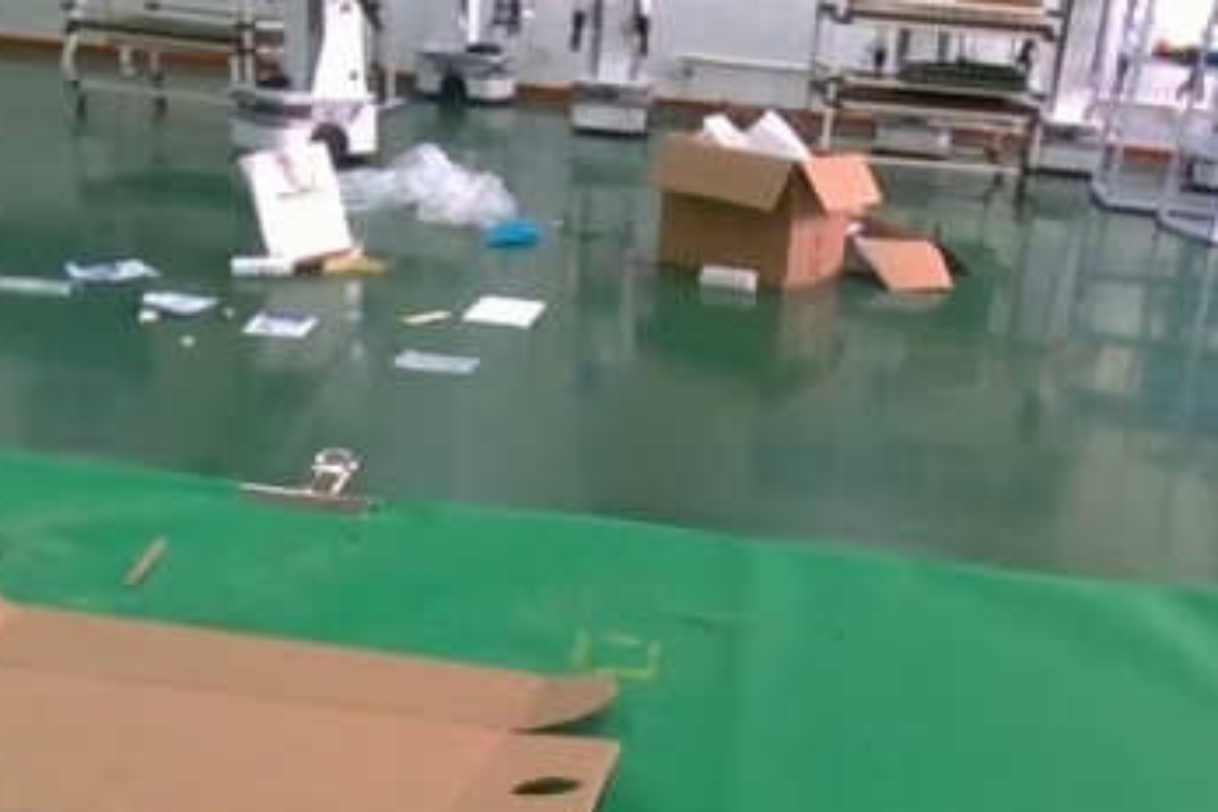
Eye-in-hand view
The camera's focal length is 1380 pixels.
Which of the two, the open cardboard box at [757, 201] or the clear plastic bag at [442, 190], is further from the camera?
clear plastic bag

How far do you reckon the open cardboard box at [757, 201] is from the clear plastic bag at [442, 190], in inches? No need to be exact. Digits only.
48

